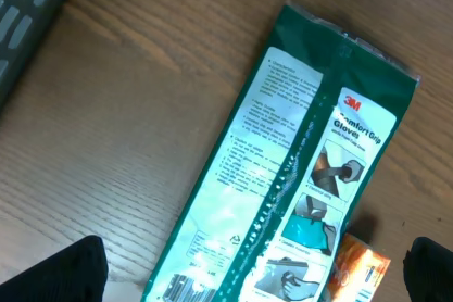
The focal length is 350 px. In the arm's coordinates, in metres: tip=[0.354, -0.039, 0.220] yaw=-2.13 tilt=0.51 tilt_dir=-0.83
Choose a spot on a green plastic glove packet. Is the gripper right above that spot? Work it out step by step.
Green plastic glove packet: pixel (240, 276)
Going straight down, the gripper lands at: (217, 181)
Error right in the picture ≈ 0.019 m
Error up in the picture ≈ -0.075 m
Picture right, in the arm's axes = (cos(yaw), sin(yaw)) = (cos(-2.13), sin(-2.13)) = (-0.531, -0.848)
Picture up, in the arm's axes = (-sin(yaw), cos(yaw)) = (0.848, -0.531)
Move = error right * picture right + error up * picture up = 0.019 * (-0.531, -0.848) + (-0.075) * (0.848, -0.531) = (-0.074, 0.024) m
New position = tip + move = (0.354, -0.039) + (-0.074, 0.024) = (0.280, -0.015) m
Length of the move = sqrt((-0.074)^2 + 0.024^2) = 0.078 m
Lined up (within 0.02 m)? 0.078 >= 0.02, so no
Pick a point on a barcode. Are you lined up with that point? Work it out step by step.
Barcode: pixel (187, 294)
Going straight down, the gripper lands at: (217, 181)
Error right in the picture ≈ -0.022 m
Error up in the picture ≈ -0.091 m
Picture right, in the arm's axes = (cos(yaw), sin(yaw)) = (cos(-2.13), sin(-2.13)) = (-0.531, -0.848)
Picture up, in the arm's axes = (-sin(yaw), cos(yaw)) = (0.848, -0.531)
Move = error right * picture right + error up * picture up = -0.022 * (-0.531, -0.848) + (-0.091) * (0.848, -0.531) = (-0.065, 0.067) m
New position = tip + move = (0.354, -0.039) + (-0.065, 0.067) = (0.289, 0.028) m
Length of the move = sqrt((-0.065)^2 + 0.067^2) = 0.093 m
Lined up (within 0.02 m)? 0.093 >= 0.02, so no
